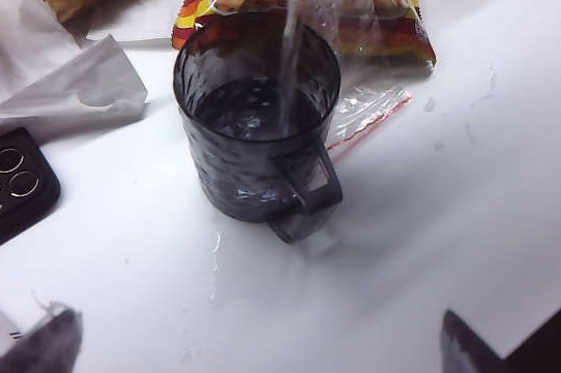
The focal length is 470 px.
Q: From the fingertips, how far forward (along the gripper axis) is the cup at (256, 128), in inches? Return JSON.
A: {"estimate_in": 7.0}
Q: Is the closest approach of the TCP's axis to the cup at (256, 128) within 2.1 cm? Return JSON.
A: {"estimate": false}
